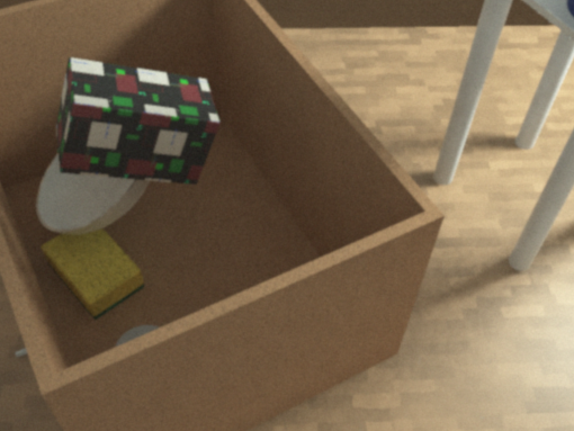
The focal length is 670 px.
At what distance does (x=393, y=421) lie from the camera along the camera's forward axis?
625 mm

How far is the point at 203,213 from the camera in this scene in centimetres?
77.0

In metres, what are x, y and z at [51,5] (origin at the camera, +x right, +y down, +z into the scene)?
(-0.229, -0.204, 0.652)

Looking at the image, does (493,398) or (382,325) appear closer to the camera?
(382,325)

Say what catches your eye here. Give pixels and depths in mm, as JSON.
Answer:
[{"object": "box", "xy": [134, 123], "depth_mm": 575}, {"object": "sponge", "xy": [93, 269], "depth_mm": 679}]

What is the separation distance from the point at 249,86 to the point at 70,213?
0.238m

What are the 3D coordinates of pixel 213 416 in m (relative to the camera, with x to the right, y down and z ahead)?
(-0.061, 0.166, 0.554)

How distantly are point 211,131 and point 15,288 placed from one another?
230mm

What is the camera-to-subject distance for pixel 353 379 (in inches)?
25.60

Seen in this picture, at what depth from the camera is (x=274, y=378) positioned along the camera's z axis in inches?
22.01

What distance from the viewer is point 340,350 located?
1.927 feet

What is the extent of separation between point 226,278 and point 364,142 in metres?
0.246

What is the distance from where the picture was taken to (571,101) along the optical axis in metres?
0.913

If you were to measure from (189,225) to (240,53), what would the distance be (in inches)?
7.80

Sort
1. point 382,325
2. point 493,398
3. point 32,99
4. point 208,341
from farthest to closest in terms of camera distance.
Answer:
point 32,99, point 493,398, point 382,325, point 208,341

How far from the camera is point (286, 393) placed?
0.597 m

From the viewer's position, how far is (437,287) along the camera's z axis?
0.720 meters

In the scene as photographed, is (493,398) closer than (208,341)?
No
